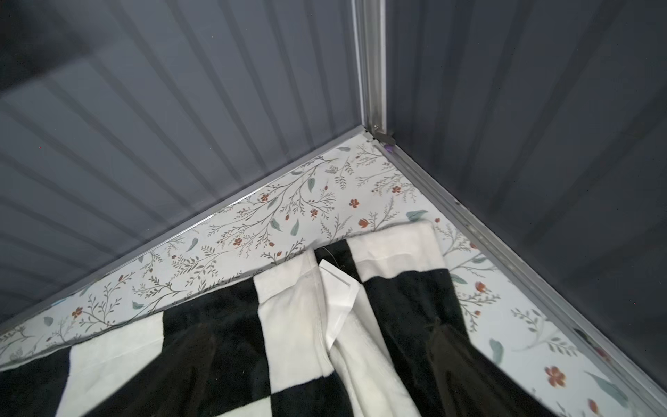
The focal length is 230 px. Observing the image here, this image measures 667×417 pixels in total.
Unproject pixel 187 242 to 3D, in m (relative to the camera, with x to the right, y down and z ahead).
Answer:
(-0.256, 0.063, 0.435)

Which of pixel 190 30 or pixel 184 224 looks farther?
pixel 184 224

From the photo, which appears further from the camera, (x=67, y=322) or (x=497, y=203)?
(x=67, y=322)

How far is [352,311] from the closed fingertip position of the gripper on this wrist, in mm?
231

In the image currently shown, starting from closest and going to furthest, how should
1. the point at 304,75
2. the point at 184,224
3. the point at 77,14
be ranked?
the point at 77,14
the point at 304,75
the point at 184,224

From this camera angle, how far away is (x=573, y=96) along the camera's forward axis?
0.202 metres

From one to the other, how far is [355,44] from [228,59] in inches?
7.57

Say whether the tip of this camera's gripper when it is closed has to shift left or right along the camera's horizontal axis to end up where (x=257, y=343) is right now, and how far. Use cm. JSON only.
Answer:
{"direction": "left", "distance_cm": 9.1}

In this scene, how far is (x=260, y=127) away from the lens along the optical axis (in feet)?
1.302

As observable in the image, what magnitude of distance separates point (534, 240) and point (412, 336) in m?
0.199

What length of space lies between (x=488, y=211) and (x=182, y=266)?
1.660 feet

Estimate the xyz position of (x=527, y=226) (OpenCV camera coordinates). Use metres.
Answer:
(0.262, 0.025, 0.302)

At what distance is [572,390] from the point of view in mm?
231

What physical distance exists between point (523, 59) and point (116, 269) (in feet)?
2.186

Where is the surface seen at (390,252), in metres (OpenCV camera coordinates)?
(0.097, 0.064, 0.344)

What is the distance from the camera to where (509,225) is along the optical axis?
32.9 centimetres

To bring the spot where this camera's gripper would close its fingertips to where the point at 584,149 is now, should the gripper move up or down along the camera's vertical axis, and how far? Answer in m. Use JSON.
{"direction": "up", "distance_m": 0.098}

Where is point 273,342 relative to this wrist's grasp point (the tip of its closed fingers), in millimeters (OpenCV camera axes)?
(-69, 118, 215)

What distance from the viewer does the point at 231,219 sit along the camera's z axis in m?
0.444

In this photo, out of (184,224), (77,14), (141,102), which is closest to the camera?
(77,14)

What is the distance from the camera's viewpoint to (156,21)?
0.867 ft

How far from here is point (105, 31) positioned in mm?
255

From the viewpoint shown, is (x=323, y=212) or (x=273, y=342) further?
(x=323, y=212)

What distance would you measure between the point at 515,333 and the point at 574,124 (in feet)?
0.687

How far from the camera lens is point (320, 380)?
10.82 inches

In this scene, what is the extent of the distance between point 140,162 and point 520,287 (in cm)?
55.2

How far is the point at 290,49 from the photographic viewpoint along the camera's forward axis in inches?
13.26
